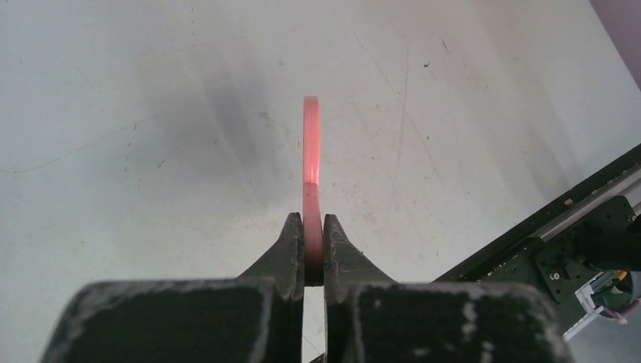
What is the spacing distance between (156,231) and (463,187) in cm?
37.2

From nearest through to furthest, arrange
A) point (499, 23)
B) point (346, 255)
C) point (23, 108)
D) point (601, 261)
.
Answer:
point (346, 255)
point (23, 108)
point (601, 261)
point (499, 23)

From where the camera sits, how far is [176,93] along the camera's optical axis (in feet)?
1.180

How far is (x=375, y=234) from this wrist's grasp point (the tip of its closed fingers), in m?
0.250

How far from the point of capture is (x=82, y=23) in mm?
349

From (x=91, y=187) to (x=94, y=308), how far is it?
1.173 ft

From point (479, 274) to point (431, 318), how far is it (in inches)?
17.14

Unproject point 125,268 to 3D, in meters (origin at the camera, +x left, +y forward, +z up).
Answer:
(0.194, 0.318, -0.084)

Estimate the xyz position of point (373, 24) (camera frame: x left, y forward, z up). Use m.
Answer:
(-0.069, 0.439, 0.215)

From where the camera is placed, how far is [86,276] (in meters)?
0.309

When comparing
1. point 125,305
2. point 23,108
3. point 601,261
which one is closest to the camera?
point 125,305

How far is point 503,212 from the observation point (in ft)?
1.430

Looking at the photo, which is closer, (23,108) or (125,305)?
(125,305)

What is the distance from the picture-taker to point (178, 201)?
0.340 m

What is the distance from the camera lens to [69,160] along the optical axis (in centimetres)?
32.3

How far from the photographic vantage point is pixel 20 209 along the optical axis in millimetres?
306

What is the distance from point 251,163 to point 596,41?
0.605 m

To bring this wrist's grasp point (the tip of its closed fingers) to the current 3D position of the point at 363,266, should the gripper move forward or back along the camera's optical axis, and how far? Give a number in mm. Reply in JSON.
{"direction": "back", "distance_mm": 64}

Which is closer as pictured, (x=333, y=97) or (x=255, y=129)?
(x=255, y=129)

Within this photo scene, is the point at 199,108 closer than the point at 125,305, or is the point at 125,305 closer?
the point at 125,305

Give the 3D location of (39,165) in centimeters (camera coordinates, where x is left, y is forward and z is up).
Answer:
(27.7, 31.6, 1.6)

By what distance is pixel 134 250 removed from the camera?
12.71 inches

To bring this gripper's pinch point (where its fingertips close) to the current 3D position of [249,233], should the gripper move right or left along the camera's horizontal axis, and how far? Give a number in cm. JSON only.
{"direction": "left", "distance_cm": 7.8}

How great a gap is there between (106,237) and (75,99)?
148 millimetres

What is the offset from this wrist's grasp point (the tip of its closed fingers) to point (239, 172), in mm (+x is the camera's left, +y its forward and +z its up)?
(91, 212, 30)

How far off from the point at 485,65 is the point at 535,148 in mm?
141

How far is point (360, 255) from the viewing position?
0.305 ft
